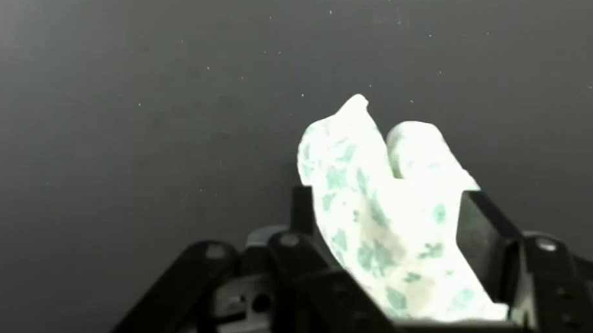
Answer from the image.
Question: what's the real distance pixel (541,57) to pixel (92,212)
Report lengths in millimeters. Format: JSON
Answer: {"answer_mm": 412}

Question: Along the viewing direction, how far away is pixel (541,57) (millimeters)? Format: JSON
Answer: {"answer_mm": 411}

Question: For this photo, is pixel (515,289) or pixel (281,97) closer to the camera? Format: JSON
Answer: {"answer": "pixel (515,289)"}

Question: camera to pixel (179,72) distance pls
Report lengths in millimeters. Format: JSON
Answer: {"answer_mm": 400}

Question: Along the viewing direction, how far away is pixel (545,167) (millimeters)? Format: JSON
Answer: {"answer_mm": 427}

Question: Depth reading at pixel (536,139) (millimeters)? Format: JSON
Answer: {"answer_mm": 422}

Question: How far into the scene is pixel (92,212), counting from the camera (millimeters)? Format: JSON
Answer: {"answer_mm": 415}

